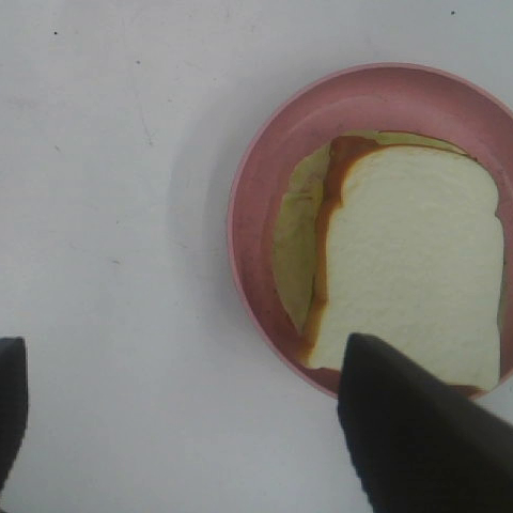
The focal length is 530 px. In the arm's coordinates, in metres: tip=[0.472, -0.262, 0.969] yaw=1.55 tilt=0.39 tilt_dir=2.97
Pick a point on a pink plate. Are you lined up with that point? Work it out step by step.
Pink plate: at (373, 96)
Where the gripper would land: (155, 291)
Error right in the image ≈ 0.138 m
Error up in the image ≈ 0.125 m
Image right, in the arm's axes = (cos(yaw), sin(yaw)) = (cos(1.55), sin(1.55)) = (0.021, 1.000)
Image up, in the arm's axes = (-sin(yaw), cos(yaw)) = (-1.000, 0.021)
Move = error right × image right + error up × image up = 0.138 × (0.021, 1.000) + 0.125 × (-1.000, 0.021) = (-0.122, 0.141) m
Target = tip + move = (0.472, -0.262) + (-0.122, 0.141) = (0.350, -0.121) m
Distance to move = √((-0.122)² + 0.141²) = 0.186 m
Lined up (within 0.02 m)? 0.186 ≥ 0.02, so no
